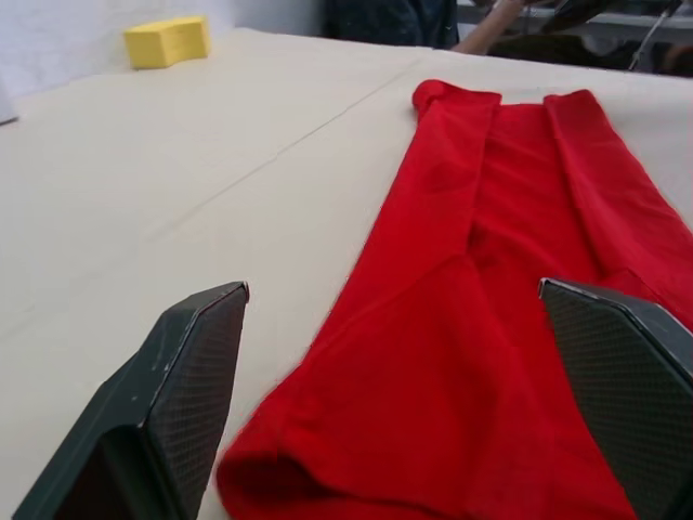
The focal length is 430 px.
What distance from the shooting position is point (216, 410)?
3.02 inches

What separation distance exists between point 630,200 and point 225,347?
30.4 cm

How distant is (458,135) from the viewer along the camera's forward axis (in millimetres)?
372

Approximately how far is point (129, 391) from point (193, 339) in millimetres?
12

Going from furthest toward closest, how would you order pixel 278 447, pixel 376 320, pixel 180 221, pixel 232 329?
1. pixel 180 221
2. pixel 376 320
3. pixel 278 447
4. pixel 232 329

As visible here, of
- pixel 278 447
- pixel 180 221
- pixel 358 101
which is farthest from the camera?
pixel 358 101

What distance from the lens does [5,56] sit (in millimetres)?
481

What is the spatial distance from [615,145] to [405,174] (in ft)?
0.61

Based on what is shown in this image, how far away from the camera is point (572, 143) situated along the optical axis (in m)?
0.36

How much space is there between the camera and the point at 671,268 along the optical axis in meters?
0.23

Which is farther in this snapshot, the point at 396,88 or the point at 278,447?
the point at 396,88

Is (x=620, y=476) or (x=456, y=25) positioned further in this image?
(x=456, y=25)

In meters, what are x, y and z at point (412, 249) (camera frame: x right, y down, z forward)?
(0.037, -0.006, 0.245)

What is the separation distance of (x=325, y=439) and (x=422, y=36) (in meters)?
0.94

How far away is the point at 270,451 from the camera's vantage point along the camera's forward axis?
0.448 ft

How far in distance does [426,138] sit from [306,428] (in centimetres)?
28.4

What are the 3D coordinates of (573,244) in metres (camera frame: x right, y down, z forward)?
(0.134, -0.009, 0.252)

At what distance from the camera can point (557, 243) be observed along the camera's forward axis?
252 millimetres

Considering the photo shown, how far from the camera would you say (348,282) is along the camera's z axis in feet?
0.75

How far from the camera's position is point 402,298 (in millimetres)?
210

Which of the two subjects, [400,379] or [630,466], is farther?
[400,379]

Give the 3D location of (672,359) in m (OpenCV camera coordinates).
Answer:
(0.047, 0.015, 0.061)

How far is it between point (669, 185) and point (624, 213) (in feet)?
0.24
